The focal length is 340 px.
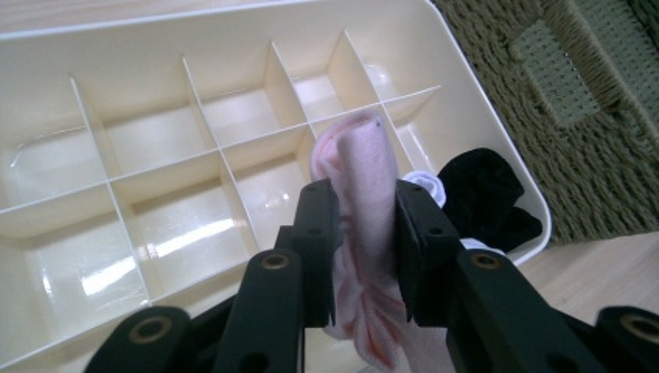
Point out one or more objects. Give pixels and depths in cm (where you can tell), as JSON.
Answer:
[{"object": "pink sock", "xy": [366, 156]}, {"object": "box", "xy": [140, 86], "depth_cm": 20.4}]

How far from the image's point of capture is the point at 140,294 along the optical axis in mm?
197

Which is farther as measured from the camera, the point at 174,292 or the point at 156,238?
the point at 156,238

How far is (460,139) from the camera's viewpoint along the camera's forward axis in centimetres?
25.4

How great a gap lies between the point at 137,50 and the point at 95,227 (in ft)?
0.35

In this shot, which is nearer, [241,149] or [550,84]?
[241,149]

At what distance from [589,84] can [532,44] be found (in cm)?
5.2

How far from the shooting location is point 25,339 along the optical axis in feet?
0.53

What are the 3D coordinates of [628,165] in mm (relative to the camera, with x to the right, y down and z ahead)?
(200, -14, 224)

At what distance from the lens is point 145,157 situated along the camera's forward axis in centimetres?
22.0

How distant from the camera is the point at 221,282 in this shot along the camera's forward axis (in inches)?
8.33

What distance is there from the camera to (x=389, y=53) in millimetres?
283

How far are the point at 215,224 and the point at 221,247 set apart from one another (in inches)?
0.62

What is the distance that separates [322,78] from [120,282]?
0.20m

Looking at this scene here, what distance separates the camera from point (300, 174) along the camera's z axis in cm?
24.8

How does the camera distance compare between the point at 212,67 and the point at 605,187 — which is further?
the point at 605,187

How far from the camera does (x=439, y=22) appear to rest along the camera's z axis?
9.39 inches

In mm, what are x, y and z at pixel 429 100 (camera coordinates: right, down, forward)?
(79, -69, 269)
